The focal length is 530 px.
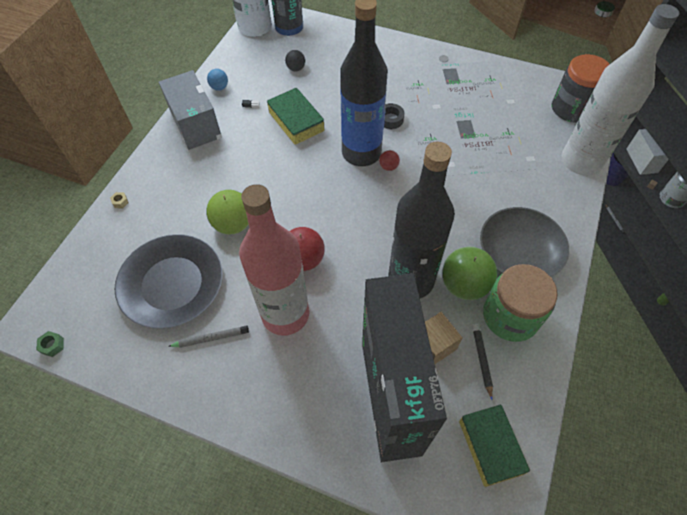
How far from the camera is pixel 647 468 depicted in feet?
4.977

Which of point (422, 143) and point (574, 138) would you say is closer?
point (574, 138)

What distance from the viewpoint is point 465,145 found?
992 mm

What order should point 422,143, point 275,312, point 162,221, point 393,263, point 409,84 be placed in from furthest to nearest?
point 409,84, point 422,143, point 162,221, point 393,263, point 275,312

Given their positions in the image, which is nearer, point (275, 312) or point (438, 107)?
point (275, 312)

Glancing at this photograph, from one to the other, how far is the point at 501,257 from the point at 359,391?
322 mm

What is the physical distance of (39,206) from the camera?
201.6 cm

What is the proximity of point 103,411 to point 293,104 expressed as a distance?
1.171 metres

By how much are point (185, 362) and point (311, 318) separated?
19.7 cm

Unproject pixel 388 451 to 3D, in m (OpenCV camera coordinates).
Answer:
(0.055, 0.239, 0.645)

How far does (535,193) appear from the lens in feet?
3.060

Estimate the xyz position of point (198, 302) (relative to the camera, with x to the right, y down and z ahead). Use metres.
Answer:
(-0.225, 0.070, 0.818)

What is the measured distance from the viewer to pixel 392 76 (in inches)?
42.91

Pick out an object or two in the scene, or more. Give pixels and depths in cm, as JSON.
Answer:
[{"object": "box", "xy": [191, 109], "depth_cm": 94.2}, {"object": "bottle", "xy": [363, 91], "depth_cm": 81.5}, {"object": "bowl", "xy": [525, 240], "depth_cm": 87.8}, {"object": "sponge", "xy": [493, 445], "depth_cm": 68.8}]

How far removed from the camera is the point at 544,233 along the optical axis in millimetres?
877

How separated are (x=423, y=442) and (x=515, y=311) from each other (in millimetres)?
223

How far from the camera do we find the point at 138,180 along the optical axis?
957mm

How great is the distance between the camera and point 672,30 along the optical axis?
4.800 feet
